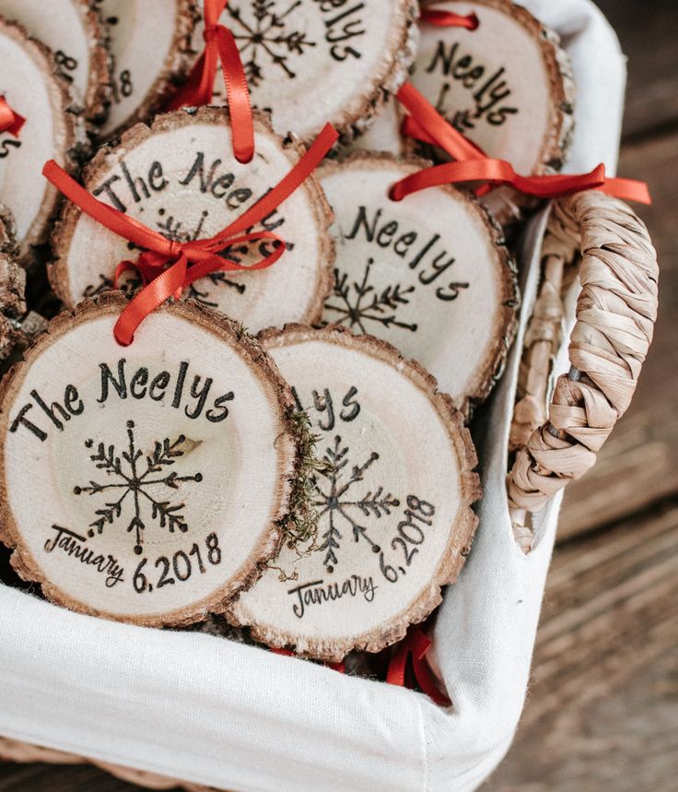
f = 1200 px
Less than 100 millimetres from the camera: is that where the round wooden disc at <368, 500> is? nope
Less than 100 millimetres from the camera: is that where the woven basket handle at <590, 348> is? nope
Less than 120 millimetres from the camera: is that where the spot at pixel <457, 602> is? nope
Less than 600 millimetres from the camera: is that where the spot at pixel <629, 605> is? yep
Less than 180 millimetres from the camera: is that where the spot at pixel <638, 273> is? nope
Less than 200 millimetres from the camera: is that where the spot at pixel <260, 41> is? nope
